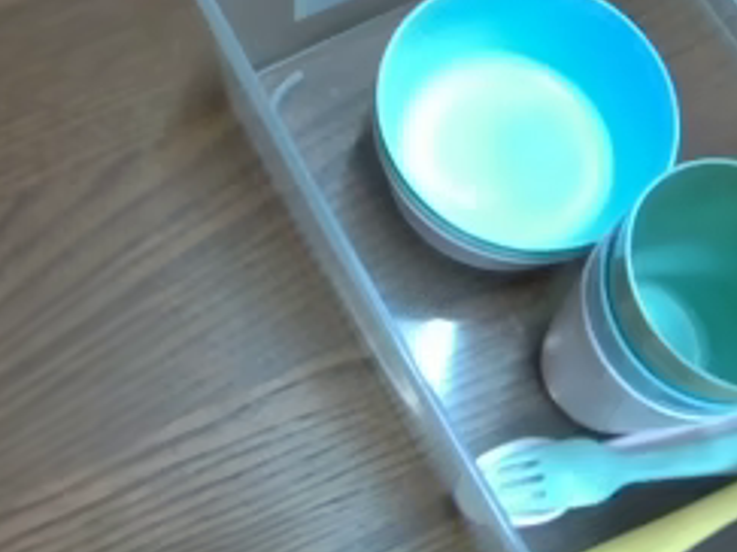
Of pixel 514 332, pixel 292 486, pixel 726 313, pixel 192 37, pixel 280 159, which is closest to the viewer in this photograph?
pixel 280 159

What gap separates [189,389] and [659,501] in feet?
0.648

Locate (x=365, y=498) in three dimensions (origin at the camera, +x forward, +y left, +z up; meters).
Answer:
(0.396, 0.001, -0.089)

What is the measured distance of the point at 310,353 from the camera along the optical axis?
0.412 m

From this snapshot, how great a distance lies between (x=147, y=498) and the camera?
0.388 metres

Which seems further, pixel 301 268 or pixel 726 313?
pixel 301 268

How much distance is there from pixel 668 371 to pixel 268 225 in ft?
0.624

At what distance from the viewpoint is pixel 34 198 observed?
42.1 centimetres

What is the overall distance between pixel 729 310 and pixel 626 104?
102 millimetres

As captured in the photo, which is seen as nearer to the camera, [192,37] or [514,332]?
[514,332]

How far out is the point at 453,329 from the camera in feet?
1.381

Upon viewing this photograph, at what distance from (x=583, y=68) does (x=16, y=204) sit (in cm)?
25.1

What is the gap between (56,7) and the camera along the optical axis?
450 millimetres

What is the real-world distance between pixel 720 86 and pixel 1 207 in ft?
0.990

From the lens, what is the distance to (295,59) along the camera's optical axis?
0.450 metres

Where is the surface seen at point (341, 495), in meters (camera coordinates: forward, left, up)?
(0.396, 0.011, -0.087)

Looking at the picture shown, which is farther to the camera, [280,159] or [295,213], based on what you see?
[295,213]

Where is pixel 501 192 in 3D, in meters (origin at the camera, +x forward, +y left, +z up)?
(0.421, -0.057, 0.036)

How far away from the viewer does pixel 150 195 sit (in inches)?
16.77

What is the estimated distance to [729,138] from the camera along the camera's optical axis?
15.81 inches

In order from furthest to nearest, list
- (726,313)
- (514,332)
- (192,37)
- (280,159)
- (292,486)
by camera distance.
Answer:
(192,37) → (514,332) → (292,486) → (726,313) → (280,159)

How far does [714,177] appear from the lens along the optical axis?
32.1cm

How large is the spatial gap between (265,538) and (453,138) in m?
0.184
